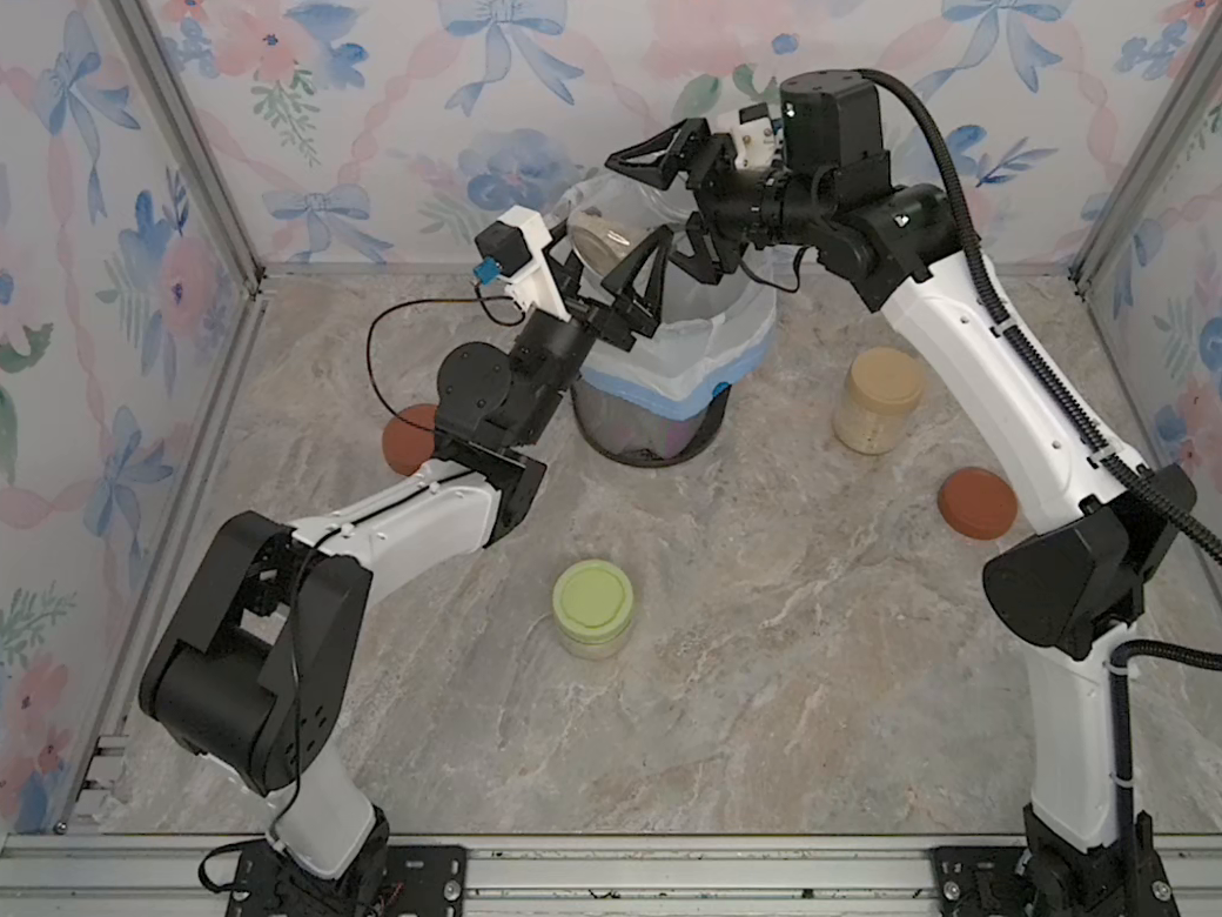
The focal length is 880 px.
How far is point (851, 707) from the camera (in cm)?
86.5
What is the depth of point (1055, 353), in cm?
114.2
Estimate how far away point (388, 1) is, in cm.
96.6
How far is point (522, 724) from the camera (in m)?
0.852
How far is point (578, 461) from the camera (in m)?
1.041
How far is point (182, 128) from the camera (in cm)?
105.0
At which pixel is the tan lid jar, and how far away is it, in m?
(877, 401), 0.960 m
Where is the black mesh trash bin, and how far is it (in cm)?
(628, 433), 98.0 cm
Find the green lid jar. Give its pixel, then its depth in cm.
(593, 603), 85.8 cm
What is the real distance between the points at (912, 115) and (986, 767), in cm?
61.1
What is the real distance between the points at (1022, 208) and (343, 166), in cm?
91.0
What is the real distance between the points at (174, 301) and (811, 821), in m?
0.926
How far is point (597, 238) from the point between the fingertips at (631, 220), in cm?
4.8
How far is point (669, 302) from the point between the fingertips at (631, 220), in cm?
8.1
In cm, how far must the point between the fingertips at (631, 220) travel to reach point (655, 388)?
18.1
